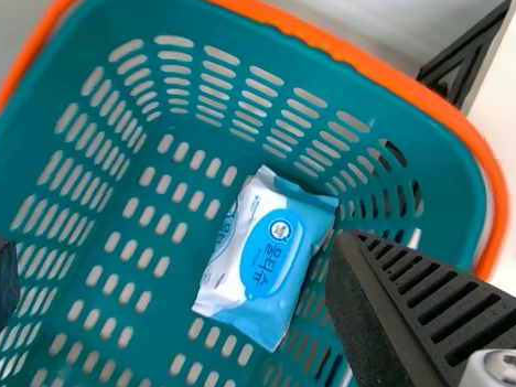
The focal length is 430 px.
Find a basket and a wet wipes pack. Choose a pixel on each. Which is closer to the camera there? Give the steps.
Basket: at (137, 13), depth ~ 25.9 cm
Wet wipes pack: at (262, 257), depth ~ 36.6 cm
Comparison: 25.9 < 36.6
Answer: basket
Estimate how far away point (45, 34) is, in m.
0.23
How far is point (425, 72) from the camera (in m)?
0.41
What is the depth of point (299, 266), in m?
0.36
